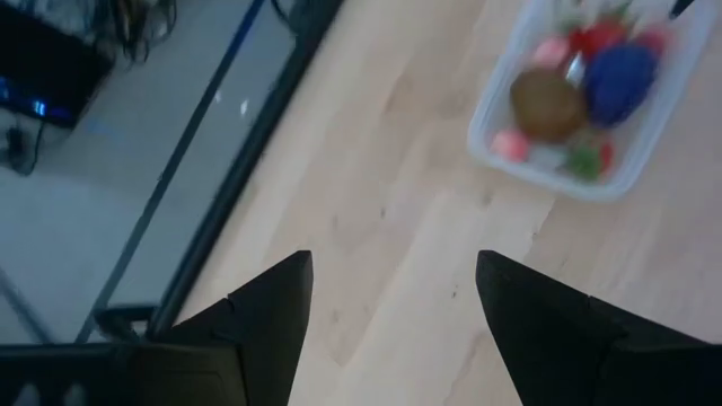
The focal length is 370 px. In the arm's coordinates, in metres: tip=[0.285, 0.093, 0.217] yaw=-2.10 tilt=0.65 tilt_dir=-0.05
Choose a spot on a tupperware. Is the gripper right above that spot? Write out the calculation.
Tupperware: pixel (587, 102)
Spot straight below the gripper: (464, 281)
Error right in the image ≈ 0.107 m
Error up in the image ≈ 0.139 m
Image right, in the arm's axes = (cos(yaw), sin(yaw)) = (cos(-2.10), sin(-2.10)) = (-0.505, -0.863)
Image up, in the arm's axes = (-sin(yaw), cos(yaw)) = (0.863, -0.505)
Move = error right × image right + error up × image up = 0.107 × (-0.505, -0.863) + 0.139 × (0.863, -0.505) = (0.066, -0.163) m
Goal = tip + move = (0.285, 0.093) + (0.066, -0.163) = (0.351, -0.070) m
Distance to move = √(0.066² + (-0.163)²) = 0.176 m
Lined up (within 0.02 m)? 0.176 ≥ 0.02, so no
